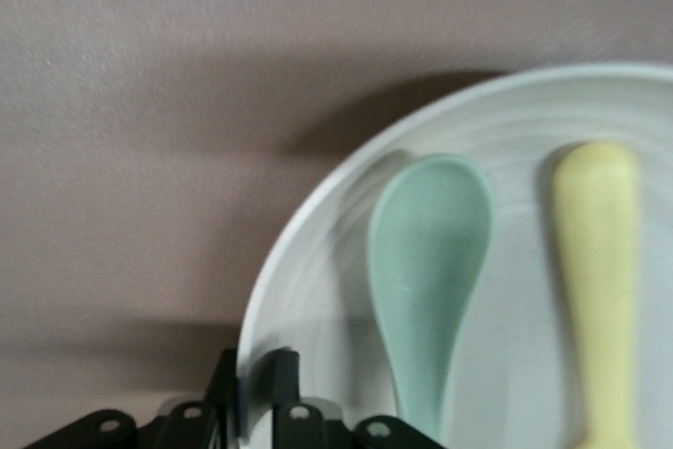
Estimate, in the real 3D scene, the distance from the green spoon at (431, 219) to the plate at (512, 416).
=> Around 86 millimetres.
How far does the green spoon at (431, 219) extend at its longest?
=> Around 72 millimetres.
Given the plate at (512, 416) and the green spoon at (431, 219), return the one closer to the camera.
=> The green spoon.
